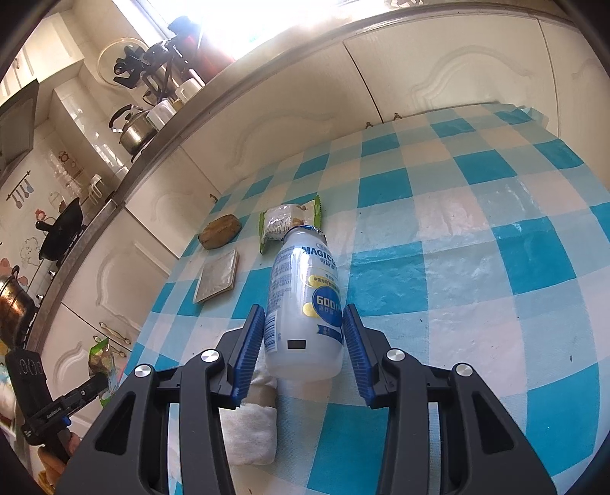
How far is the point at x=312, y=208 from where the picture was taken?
Approx. 24.7 cm.
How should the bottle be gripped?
Firmly around its sides, without crushing it.
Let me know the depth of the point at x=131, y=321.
Approx. 61.2 cm.
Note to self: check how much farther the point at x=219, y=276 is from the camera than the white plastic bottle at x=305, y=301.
Approx. 13.4 cm.
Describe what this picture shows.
A gripper with blue-tipped fingers is holding a white bottle over a table with a blue and white checked cloth in a kitchen, with a few other small items on the table.
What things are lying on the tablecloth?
A shiny packet with green edges, a brown rounded object, a flat greyish square and a rolled white cloth.
